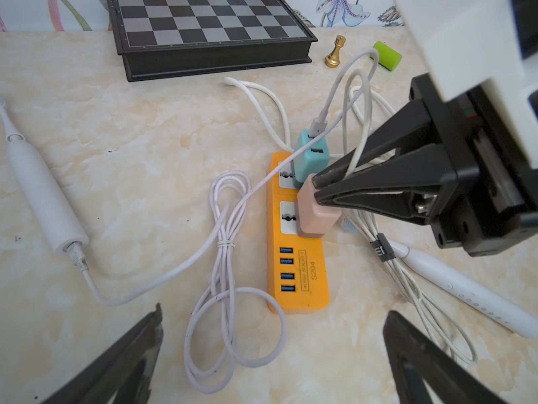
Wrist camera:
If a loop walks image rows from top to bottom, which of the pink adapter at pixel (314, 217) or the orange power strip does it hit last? The orange power strip.
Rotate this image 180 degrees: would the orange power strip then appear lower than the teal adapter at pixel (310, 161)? No.
